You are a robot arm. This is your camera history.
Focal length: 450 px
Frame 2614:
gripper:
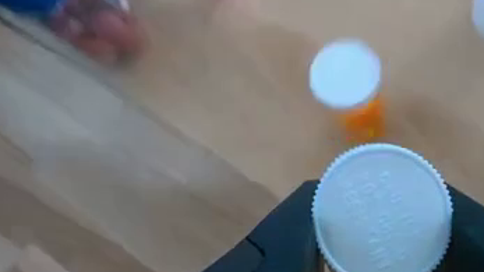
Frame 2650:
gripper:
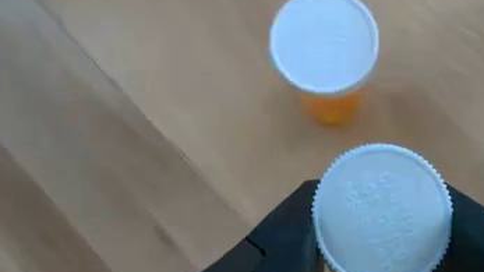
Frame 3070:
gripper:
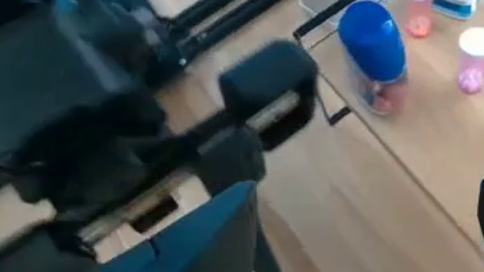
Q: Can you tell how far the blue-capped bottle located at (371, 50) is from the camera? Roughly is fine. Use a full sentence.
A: The blue-capped bottle located at (371, 50) has a depth from the camera of 31 cm.
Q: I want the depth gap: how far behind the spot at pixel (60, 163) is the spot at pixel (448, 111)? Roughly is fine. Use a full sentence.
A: Along the optical axis, the spot at pixel (448, 111) is offset behind the spot at pixel (60, 163) by 19 cm.
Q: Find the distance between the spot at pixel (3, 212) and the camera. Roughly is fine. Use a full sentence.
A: Seen from the camera, the spot at pixel (3, 212) lies at a depth of 66 cm.
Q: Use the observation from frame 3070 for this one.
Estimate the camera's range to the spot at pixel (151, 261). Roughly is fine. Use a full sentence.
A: From where the picture was taken, the spot at pixel (151, 261) is about 7 cm away.
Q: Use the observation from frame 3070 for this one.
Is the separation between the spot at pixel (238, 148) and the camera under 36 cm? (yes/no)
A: yes
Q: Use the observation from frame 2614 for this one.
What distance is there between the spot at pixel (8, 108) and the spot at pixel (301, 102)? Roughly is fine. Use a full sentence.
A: The vector from the spot at pixel (8, 108) to the spot at pixel (301, 102) has a length of 37 cm.
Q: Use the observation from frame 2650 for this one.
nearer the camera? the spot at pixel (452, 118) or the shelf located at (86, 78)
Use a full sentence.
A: Looking at the spot at pixel (452, 118) and the shelf located at (86, 78), the camera sits closer to the spot at pixel (452, 118).
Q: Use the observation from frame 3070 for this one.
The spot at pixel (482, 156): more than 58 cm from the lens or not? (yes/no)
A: no
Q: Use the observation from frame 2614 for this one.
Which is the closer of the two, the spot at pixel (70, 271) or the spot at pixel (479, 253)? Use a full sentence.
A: In the depth comparison of the spot at pixel (70, 271) and the spot at pixel (479, 253), the closer one is the spot at pixel (479, 253).
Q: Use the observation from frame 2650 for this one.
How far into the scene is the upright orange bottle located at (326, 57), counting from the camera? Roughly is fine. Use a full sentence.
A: Seen from the camera, the upright orange bottle located at (326, 57) lies at a depth of 10 cm.
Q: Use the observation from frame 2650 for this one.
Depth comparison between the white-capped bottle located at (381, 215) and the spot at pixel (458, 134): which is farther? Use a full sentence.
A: From the camera's viewpoint, the farther of the white-capped bottle located at (381, 215) and the spot at pixel (458, 134) is the spot at pixel (458, 134).
